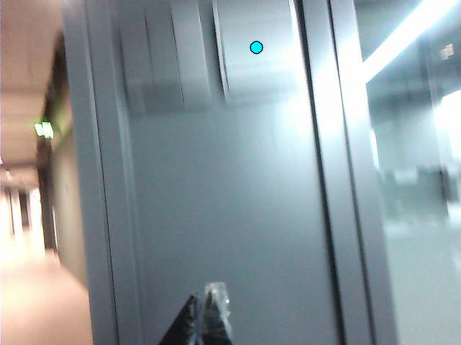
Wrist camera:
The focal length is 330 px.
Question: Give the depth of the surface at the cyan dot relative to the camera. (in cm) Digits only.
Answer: 36.1

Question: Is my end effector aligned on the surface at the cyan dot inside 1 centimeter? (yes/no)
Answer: no

